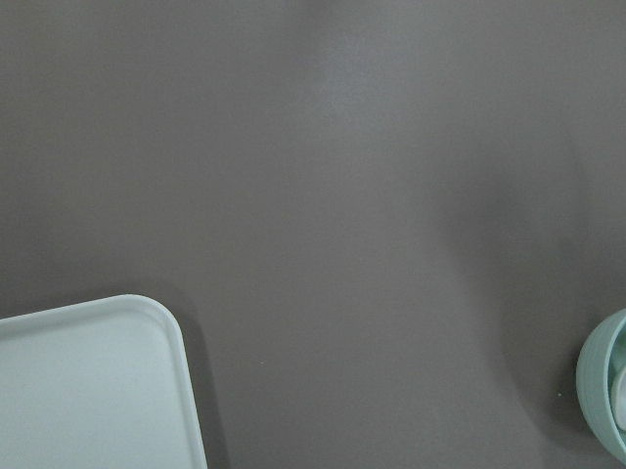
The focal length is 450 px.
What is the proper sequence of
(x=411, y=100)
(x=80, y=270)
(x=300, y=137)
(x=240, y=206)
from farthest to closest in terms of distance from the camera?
(x=411, y=100) → (x=300, y=137) → (x=240, y=206) → (x=80, y=270)

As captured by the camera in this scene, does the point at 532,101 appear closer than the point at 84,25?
No

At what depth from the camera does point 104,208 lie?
314 mm

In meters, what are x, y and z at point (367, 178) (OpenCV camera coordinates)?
(0.043, -0.047, 0.364)

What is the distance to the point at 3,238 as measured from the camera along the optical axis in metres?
0.296

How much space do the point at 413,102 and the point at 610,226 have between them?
21.3cm

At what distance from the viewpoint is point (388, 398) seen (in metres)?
0.333

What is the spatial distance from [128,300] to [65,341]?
47mm

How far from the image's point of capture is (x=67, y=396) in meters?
0.285

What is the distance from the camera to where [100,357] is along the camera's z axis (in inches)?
11.58

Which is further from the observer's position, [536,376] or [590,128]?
[590,128]

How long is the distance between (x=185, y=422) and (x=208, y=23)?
297mm

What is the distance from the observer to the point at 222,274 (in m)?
0.324

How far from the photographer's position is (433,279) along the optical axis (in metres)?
0.360

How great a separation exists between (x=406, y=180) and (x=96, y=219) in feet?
0.771

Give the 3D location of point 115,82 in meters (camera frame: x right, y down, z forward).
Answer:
(-0.145, -0.113, 0.333)

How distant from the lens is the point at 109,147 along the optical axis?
32.3 cm

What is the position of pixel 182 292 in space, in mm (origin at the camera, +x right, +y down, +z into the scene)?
(-91, 38, 315)

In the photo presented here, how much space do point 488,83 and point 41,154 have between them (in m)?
0.368

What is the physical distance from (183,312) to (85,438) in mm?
96

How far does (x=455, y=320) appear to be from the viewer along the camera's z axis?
35.7cm

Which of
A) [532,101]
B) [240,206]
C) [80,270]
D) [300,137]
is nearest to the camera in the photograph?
[80,270]

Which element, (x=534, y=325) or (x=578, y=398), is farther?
(x=534, y=325)
